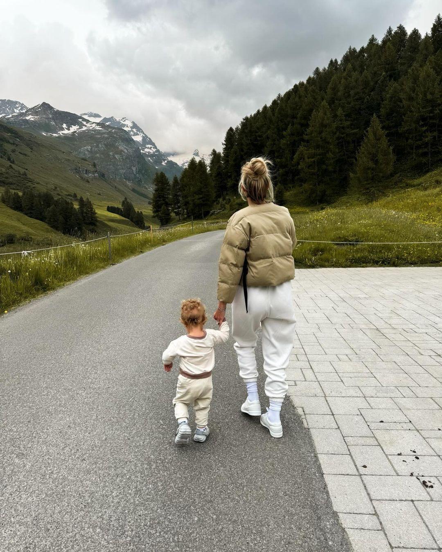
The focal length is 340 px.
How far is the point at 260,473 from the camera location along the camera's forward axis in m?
2.35

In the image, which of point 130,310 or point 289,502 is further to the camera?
point 130,310

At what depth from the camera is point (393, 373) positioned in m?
3.76

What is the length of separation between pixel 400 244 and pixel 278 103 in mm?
69464

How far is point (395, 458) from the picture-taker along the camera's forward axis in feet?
8.03

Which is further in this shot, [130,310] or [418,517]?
[130,310]

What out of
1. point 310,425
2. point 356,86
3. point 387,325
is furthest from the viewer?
point 356,86

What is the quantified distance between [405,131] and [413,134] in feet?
9.00

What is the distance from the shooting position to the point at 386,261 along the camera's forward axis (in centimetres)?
1105

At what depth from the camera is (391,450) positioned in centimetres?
252

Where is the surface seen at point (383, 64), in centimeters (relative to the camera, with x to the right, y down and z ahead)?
(3164, -4130, 6544)

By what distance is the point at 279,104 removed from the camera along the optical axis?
66.9m

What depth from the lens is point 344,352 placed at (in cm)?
437

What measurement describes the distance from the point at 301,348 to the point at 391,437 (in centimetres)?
191

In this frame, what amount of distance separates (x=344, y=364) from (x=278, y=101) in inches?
3093

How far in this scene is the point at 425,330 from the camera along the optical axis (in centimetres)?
510

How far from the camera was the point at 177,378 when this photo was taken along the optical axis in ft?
12.4

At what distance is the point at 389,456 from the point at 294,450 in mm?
678

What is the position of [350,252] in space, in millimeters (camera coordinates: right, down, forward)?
(4433, -791, 11484)

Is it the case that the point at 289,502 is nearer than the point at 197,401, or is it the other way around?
the point at 289,502

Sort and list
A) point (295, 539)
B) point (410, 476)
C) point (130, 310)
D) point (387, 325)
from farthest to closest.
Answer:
1. point (130, 310)
2. point (387, 325)
3. point (410, 476)
4. point (295, 539)

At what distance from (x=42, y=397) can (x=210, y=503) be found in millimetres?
2196

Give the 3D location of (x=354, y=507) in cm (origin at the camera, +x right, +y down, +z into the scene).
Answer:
(81, 141, 204)
